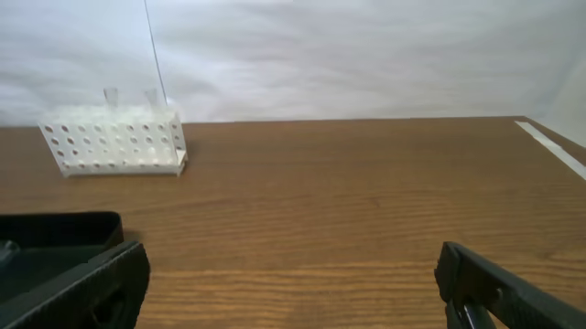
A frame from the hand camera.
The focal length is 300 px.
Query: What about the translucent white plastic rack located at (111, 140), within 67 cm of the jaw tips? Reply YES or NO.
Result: YES
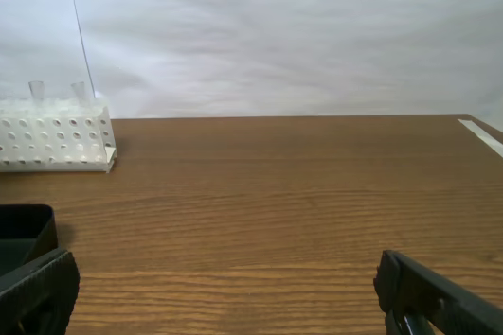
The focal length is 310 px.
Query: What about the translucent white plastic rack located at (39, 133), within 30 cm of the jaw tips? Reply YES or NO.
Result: NO
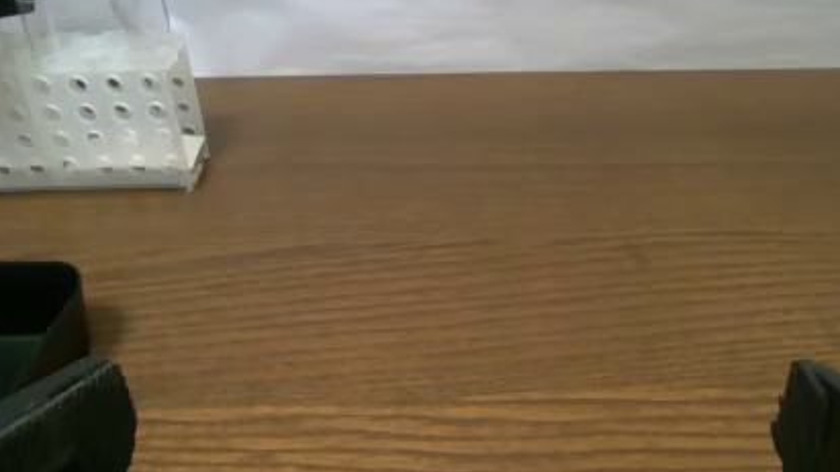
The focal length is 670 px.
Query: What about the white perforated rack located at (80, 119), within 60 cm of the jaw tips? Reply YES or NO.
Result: YES
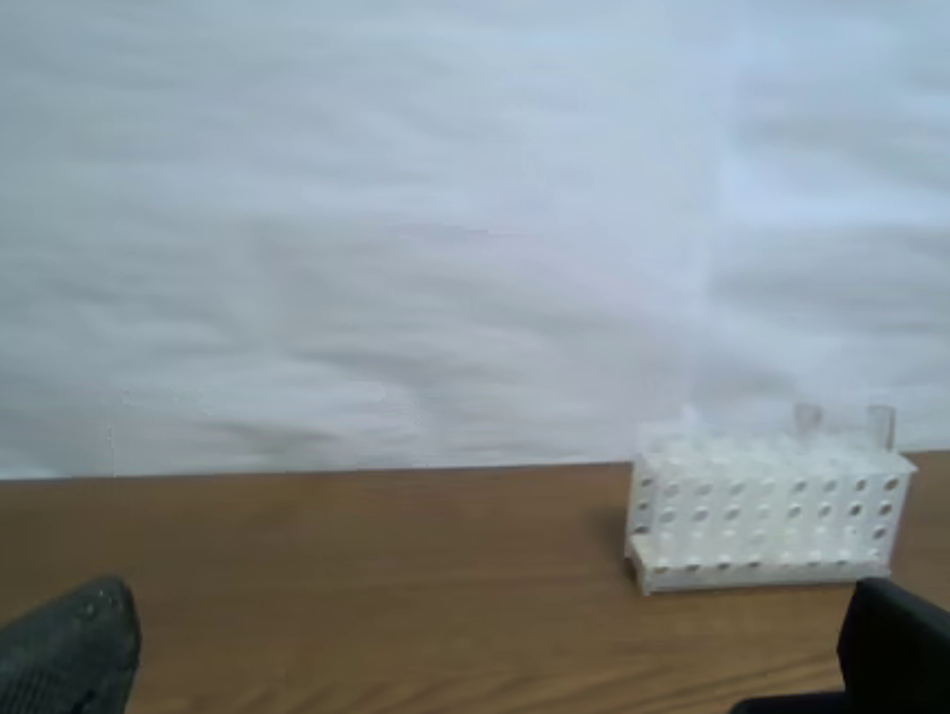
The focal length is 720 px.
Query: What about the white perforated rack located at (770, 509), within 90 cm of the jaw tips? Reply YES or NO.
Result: YES
